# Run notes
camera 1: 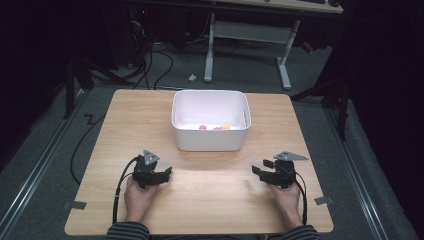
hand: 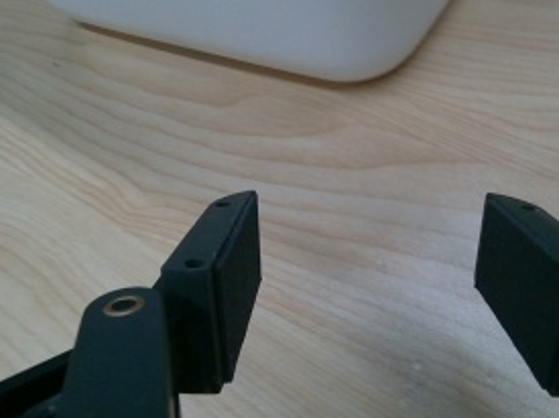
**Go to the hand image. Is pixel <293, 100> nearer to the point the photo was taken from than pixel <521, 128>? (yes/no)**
No.

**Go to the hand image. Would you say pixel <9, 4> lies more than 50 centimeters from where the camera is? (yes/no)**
No.

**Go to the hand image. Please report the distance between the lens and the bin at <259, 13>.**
17.8 centimeters.

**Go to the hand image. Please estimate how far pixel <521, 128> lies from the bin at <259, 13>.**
11.2 centimeters.

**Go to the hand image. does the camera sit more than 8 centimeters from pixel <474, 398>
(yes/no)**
Yes.

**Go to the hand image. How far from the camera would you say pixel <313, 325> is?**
14.0 centimeters.

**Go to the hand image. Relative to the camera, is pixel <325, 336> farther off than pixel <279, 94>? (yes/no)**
No.

